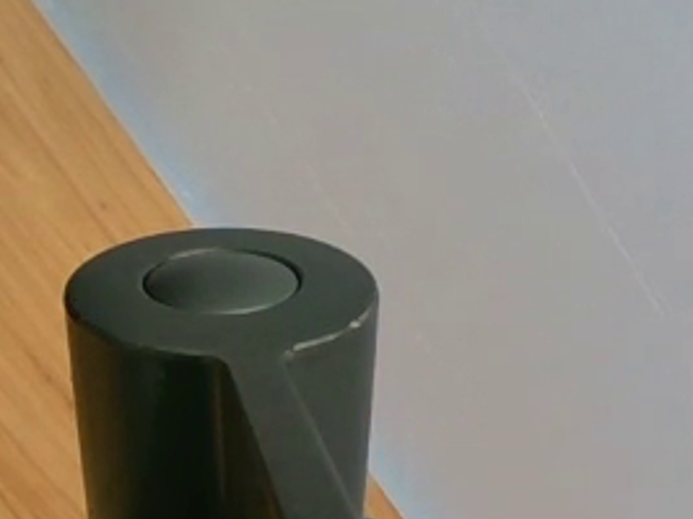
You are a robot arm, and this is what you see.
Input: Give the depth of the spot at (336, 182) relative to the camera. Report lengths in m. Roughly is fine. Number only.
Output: 0.77
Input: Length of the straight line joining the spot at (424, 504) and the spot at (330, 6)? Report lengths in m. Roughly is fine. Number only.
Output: 0.36
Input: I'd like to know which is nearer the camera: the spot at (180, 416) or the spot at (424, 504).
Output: spot at (180, 416)
